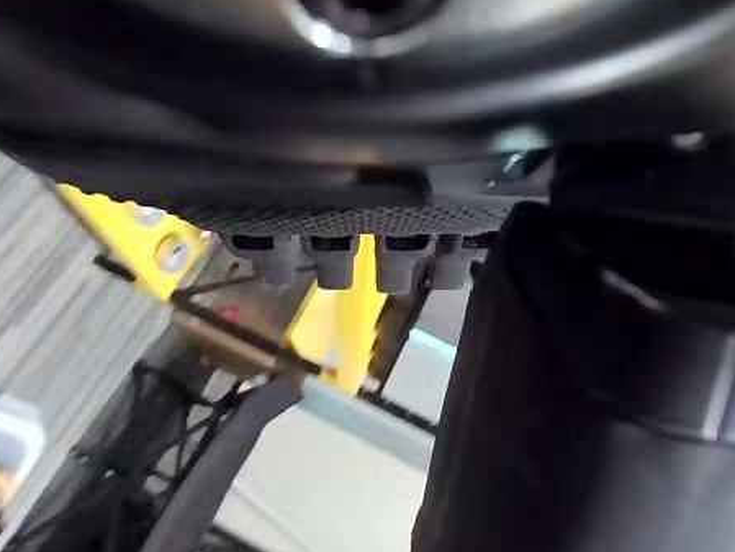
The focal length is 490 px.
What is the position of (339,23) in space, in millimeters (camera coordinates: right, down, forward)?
(-3, -22, 46)

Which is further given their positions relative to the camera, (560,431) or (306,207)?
(306,207)

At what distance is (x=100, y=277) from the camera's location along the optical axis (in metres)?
1.370

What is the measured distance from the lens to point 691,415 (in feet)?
0.143

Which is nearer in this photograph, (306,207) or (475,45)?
(475,45)

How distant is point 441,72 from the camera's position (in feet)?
0.154

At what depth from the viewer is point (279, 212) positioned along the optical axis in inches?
2.99

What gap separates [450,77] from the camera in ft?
0.156

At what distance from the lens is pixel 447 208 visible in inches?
2.95

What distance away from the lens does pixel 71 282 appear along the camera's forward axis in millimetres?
1264

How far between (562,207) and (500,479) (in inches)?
1.27

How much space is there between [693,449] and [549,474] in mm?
13

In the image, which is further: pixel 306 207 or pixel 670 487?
pixel 306 207

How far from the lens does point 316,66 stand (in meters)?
0.048

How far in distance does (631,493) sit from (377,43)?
4.9cm

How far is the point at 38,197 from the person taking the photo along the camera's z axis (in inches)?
41.85

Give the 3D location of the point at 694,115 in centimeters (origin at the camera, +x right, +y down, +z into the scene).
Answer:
(3.3, -1.6, 5.1)

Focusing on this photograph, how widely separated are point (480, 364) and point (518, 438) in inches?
0.40

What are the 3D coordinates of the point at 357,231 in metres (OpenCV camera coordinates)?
(-0.002, -0.008, 0.088)

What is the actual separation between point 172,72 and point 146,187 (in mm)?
20
